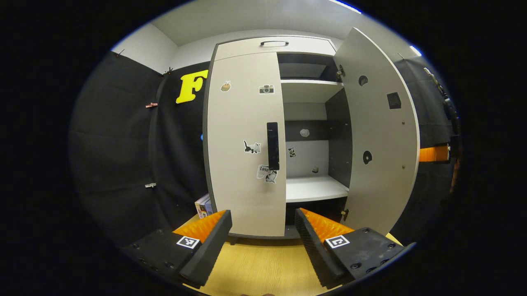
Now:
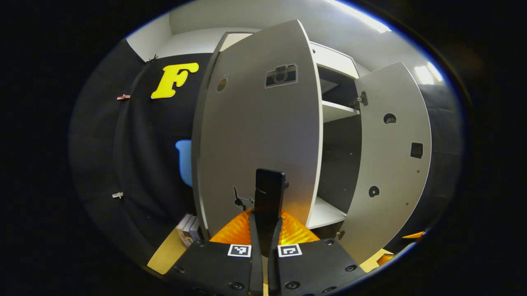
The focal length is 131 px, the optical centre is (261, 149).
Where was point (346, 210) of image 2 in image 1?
[348, 184]
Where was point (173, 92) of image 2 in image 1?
[193, 96]
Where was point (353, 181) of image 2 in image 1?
[350, 152]
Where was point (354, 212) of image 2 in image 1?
[354, 183]
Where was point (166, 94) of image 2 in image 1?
[188, 98]
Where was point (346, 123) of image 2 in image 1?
[339, 97]
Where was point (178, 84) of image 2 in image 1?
[196, 89]
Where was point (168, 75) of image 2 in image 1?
[186, 82]
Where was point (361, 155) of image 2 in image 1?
[351, 124]
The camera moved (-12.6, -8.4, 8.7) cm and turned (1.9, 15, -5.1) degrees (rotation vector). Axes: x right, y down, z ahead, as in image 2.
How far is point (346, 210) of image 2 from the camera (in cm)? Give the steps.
Same point in image 1: (348, 184)
Lens distortion: too large to triangulate
Estimated depth ≈ 38.7 cm
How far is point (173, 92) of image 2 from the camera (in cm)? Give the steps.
Same point in image 1: (193, 96)
Lens distortion: too large to triangulate
Estimated depth ≈ 59.8 cm
